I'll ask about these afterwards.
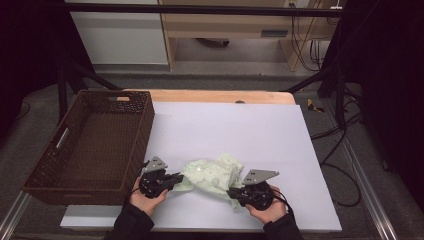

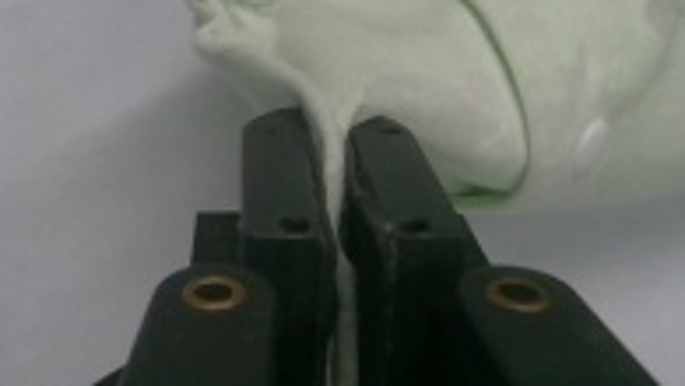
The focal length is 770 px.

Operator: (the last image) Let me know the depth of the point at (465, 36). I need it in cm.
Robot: 11.4 centimetres.
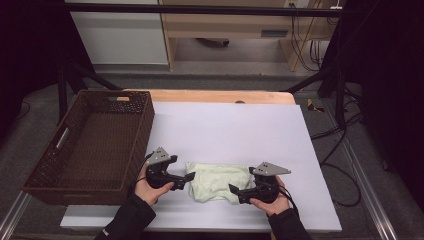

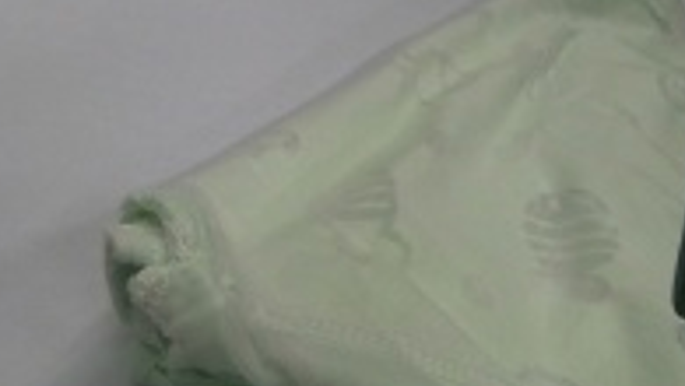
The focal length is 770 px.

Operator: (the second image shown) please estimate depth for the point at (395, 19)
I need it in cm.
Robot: 11.6 centimetres.
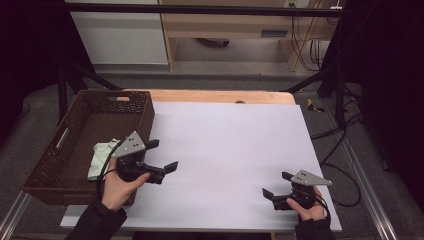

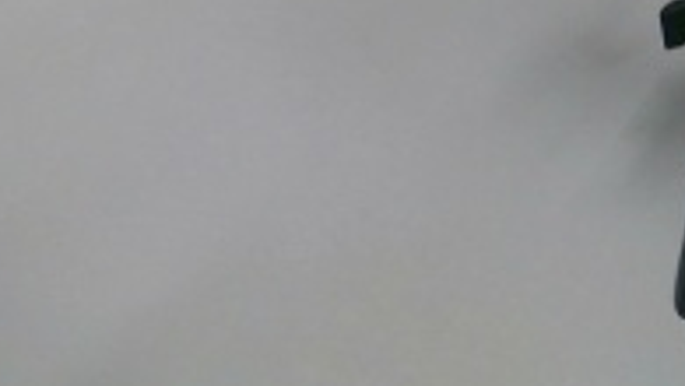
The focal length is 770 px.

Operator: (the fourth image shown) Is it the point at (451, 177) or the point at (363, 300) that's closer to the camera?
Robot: The point at (363, 300).
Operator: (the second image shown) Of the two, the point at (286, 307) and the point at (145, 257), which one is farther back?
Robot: The point at (145, 257).
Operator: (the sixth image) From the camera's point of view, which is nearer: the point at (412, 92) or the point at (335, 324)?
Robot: The point at (335, 324).
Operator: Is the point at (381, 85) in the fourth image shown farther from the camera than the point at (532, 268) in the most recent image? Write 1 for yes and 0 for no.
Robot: 0
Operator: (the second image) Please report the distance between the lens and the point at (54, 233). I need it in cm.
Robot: 13.8 centimetres.
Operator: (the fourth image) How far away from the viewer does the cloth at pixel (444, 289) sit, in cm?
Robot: 17.9 centimetres.
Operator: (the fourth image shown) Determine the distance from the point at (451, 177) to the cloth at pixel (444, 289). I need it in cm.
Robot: 3.6 centimetres.
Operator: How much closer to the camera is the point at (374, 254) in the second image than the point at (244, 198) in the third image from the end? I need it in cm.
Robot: 8.8 centimetres.
